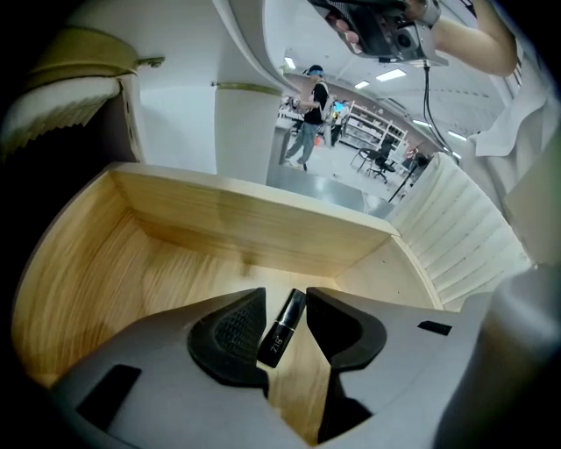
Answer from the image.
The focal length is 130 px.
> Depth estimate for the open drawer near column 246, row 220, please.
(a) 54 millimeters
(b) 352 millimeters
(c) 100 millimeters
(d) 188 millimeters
c
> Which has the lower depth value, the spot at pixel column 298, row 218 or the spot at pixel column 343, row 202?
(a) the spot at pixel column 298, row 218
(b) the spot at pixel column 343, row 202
a
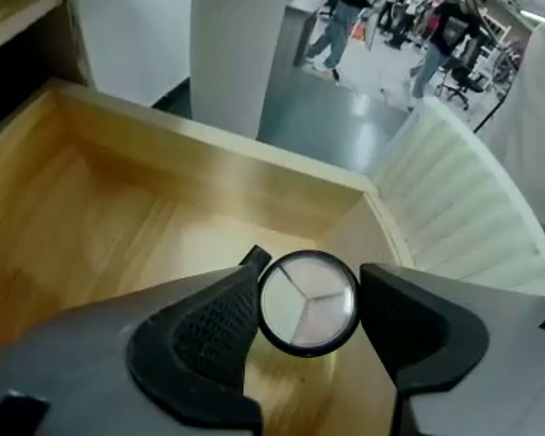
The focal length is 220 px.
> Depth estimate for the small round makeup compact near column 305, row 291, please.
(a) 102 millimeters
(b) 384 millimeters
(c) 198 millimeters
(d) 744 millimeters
a
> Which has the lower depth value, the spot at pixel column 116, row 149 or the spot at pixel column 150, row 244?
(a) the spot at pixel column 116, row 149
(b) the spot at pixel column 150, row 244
a
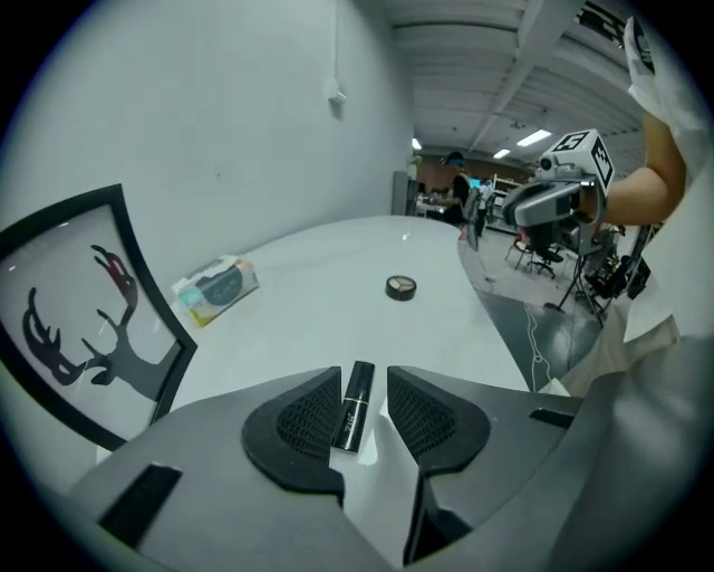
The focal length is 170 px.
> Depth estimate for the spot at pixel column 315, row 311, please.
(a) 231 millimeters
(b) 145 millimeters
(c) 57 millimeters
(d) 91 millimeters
a
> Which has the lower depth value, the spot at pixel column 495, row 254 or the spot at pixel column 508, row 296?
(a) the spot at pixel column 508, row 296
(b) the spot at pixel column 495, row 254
a
